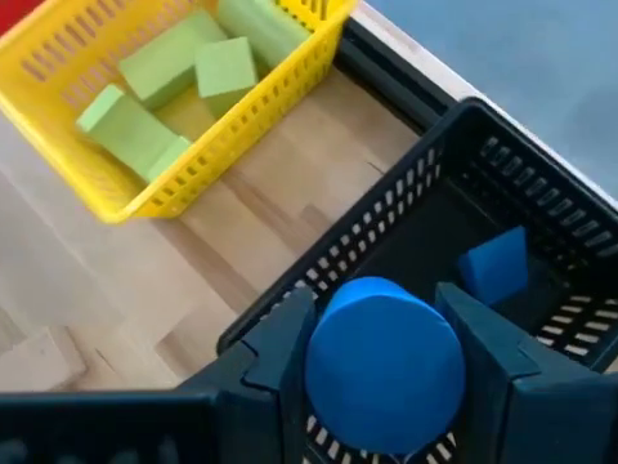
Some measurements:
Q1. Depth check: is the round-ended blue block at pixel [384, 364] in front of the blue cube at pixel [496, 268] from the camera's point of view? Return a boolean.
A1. true

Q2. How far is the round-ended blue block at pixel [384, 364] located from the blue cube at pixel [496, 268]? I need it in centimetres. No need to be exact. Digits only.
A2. 14

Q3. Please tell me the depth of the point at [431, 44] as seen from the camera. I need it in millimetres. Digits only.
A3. 1157

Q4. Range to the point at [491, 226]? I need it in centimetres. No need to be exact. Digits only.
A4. 22

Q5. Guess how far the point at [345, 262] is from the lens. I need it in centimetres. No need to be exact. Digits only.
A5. 21

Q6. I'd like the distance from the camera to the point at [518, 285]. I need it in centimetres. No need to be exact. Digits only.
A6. 20

